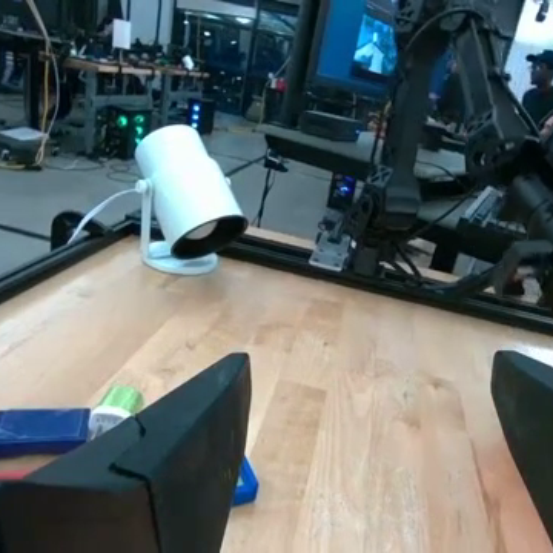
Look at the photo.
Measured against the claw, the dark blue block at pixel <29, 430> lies left.
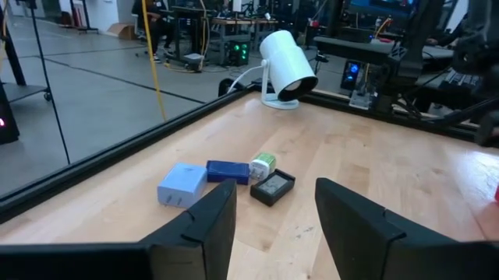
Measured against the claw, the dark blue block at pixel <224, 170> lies left.
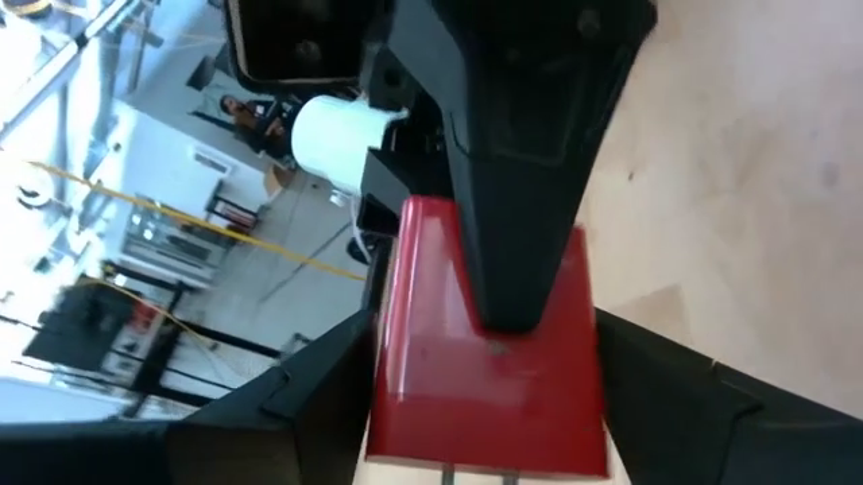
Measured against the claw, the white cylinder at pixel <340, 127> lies left.
